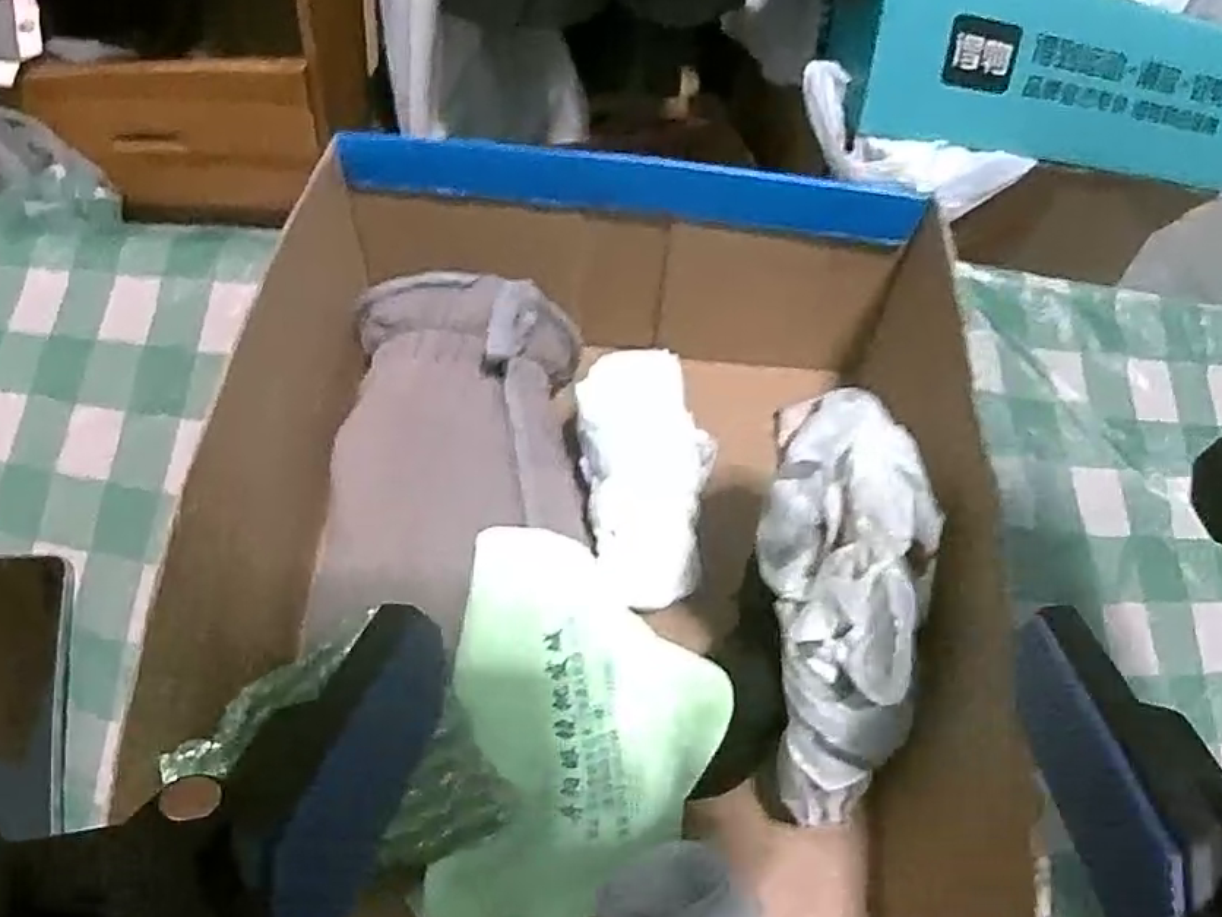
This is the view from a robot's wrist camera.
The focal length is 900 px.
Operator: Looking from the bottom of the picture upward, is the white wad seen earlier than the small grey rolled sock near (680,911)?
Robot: no
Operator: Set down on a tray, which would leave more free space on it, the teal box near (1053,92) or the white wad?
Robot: the white wad
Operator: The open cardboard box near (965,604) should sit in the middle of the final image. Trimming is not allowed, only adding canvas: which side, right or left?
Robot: right
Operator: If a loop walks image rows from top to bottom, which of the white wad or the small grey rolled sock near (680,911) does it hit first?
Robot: the white wad
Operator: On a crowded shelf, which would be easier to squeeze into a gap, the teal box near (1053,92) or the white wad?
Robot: the white wad
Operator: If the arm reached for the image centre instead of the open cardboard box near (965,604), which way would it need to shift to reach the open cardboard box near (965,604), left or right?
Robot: right
